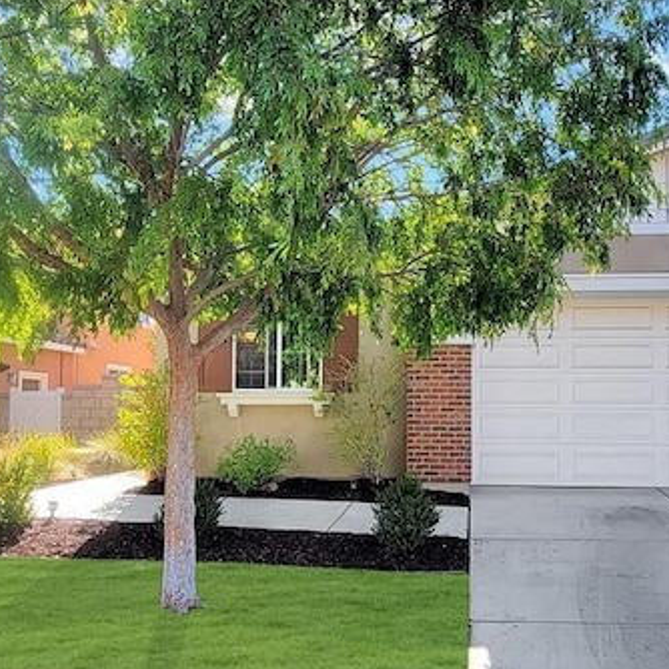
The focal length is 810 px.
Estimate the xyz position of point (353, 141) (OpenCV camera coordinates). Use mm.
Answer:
(132, -1161, 4939)

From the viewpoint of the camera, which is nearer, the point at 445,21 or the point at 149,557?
the point at 445,21

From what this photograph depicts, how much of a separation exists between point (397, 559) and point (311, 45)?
4.74m

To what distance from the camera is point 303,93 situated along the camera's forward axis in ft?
12.2

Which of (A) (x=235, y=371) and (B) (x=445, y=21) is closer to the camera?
(B) (x=445, y=21)

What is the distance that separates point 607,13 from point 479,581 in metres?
4.28

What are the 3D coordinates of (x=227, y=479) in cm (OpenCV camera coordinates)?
(-142, 199, 1109)

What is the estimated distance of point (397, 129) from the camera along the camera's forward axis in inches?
190

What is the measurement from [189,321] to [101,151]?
1360 mm

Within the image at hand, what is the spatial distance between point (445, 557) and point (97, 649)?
3194 mm

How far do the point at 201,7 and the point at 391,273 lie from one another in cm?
220

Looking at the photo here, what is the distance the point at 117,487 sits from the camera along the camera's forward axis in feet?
37.5

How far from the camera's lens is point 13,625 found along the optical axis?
5651 millimetres

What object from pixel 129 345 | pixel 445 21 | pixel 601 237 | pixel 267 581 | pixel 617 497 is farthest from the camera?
pixel 129 345

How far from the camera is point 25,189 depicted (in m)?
4.78

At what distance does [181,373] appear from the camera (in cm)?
615

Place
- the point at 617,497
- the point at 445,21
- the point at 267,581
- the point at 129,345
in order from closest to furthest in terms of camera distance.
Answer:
the point at 445,21 < the point at 267,581 < the point at 617,497 < the point at 129,345

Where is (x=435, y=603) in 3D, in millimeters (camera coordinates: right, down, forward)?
(760, 2005, 5855)

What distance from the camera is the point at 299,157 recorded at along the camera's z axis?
12.5 ft

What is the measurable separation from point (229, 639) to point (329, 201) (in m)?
2.91

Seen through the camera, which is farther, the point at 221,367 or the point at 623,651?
the point at 221,367

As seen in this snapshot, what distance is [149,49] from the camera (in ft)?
13.7

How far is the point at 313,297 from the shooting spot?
4.72 m
